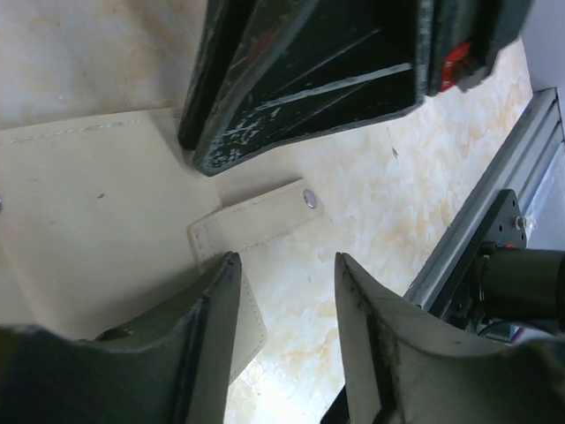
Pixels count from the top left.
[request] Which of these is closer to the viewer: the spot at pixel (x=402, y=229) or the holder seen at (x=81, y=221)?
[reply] The holder seen at (x=81, y=221)
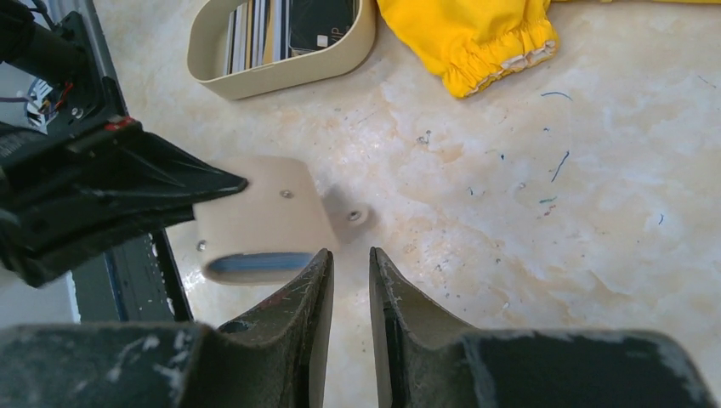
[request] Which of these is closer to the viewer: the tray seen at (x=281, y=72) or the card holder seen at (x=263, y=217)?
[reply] The card holder
